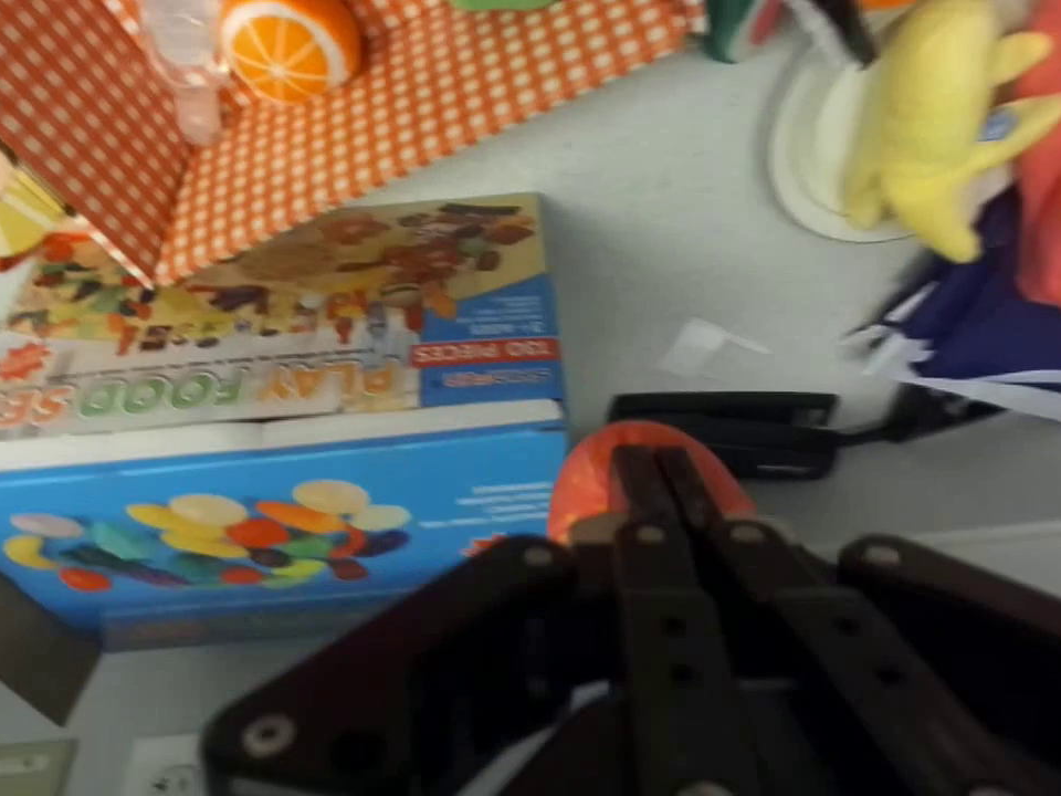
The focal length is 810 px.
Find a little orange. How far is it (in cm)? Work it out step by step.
Pixel: (287, 37)
Edge pixels: (222, 51), (360, 51)
Span in pixels = 360 − 222 = 138 px
Physical span ≈ 5.9 cm
Depth = focal length × physical span / span in pixels = 810 × 5.9 / 138 = 34.6 cm
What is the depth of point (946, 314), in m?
0.485
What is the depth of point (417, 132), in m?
0.331
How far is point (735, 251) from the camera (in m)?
0.490
